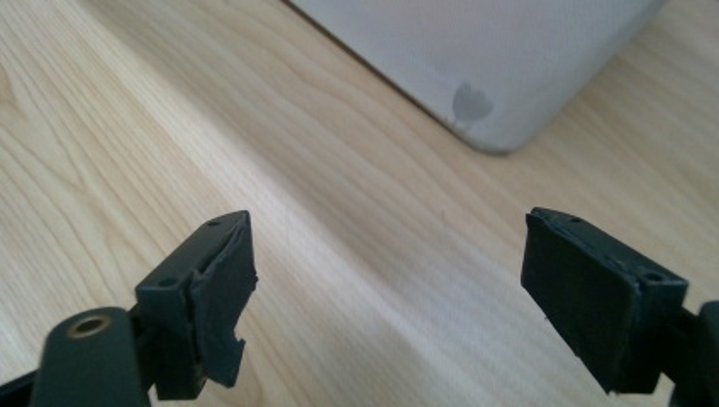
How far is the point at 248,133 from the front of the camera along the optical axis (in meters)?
0.17

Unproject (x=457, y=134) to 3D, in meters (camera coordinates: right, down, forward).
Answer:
(0.049, -0.034, 0.183)

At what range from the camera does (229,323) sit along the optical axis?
0.254ft

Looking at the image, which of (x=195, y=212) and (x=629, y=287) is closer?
(x=629, y=287)

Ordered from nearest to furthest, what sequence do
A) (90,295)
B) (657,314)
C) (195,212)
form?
(657,314) < (90,295) < (195,212)

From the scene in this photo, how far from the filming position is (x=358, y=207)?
0.16 m

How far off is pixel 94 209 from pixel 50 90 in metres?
0.06

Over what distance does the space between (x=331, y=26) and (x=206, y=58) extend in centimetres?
6.6

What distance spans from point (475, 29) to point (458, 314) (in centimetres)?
11.2

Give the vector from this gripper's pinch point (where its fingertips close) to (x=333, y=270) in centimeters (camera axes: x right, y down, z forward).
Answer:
(-1.9, 1.9, 3.0)

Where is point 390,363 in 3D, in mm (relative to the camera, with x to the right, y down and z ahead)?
(11, 57, 131)

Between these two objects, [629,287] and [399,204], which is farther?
[399,204]

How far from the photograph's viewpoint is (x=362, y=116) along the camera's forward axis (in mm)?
182

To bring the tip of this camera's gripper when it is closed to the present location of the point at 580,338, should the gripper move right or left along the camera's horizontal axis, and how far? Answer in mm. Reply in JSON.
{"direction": "right", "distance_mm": 36}

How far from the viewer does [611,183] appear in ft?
0.63

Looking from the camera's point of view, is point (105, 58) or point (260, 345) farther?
point (105, 58)

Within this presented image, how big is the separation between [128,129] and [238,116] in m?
0.04

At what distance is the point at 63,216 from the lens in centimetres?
13.3

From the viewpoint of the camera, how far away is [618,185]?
192 millimetres

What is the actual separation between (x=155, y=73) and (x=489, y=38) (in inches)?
5.86

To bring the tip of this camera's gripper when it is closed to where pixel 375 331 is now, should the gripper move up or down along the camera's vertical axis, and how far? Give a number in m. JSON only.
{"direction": "down", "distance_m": 0.040}

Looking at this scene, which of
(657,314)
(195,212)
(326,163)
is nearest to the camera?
(657,314)

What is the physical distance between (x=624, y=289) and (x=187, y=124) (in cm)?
16.4

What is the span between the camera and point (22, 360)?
0.366 feet

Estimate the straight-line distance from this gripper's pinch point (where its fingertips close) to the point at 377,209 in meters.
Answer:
0.05

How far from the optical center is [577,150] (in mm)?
198

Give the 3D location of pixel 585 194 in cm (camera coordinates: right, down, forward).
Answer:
(11.5, -0.5, 18.5)
